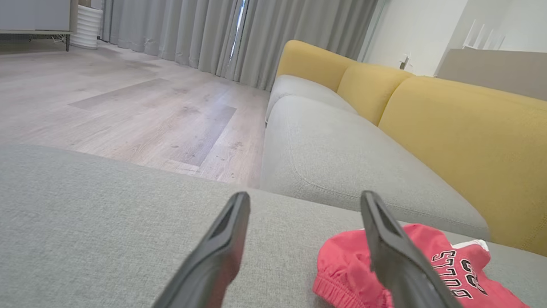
Work out how far point 392,256 is from the camera's viewpoint.
Options: 0.16 meters | 0.07 meters
0.07 meters
Verify: point 489,285 has smaller depth from the camera than point 39,119.
Options: No | Yes
Yes
What's the depth of point 489,135 in this frame?
Options: 1.59 meters | 2.25 meters | 0.80 meters | 1.13 meters
0.80 meters
So is point 296,77 further from the camera than 5 meters, would you say?
Options: No | Yes
No
In this image, which is closer: point 136,247 or point 365,149?
Options: point 136,247 | point 365,149
point 136,247
How far apart are point 136,247 and point 489,285 in real space, point to point?
Options: 0.34 meters | 0.73 meters
0.34 meters
